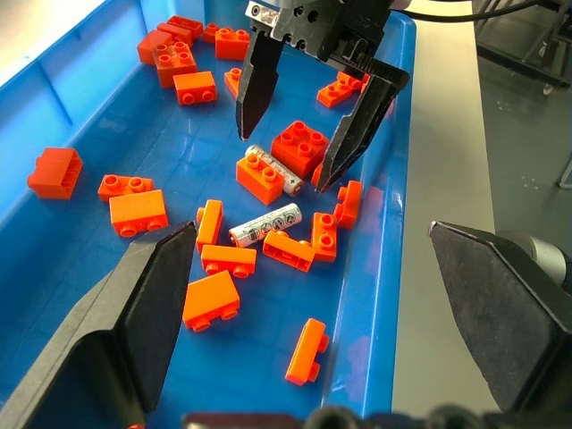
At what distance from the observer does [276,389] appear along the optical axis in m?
0.172

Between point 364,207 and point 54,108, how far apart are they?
20.3cm

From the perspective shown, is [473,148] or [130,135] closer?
[130,135]

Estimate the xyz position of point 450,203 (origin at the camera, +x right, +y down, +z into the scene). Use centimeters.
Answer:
(11.6, -0.9, 24.9)

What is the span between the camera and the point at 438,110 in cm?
31.0

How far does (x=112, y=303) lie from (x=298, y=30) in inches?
6.87

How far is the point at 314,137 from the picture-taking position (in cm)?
24.4

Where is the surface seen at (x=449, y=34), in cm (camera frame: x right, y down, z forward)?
(18.2, -20.4, 39.1)

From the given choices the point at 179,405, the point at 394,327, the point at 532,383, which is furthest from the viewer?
the point at 179,405

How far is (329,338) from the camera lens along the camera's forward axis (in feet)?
0.615

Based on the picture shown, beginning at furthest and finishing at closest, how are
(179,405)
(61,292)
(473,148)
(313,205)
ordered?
(473,148) > (313,205) > (61,292) > (179,405)

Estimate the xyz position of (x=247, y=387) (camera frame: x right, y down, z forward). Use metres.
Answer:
(-0.019, 0.084, 0.170)

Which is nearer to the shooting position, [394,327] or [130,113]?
[394,327]

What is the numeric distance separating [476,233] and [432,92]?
0.287 metres

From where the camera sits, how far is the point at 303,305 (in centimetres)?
19.8

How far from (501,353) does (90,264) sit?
0.642 ft

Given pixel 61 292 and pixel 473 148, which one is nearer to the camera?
pixel 61 292

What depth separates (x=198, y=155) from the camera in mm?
246

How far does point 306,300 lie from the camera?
7.84 inches

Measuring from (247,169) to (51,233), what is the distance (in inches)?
4.70

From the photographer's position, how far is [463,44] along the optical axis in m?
0.383

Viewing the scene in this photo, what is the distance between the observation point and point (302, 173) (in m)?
0.237

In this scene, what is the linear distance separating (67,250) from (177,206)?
0.066m
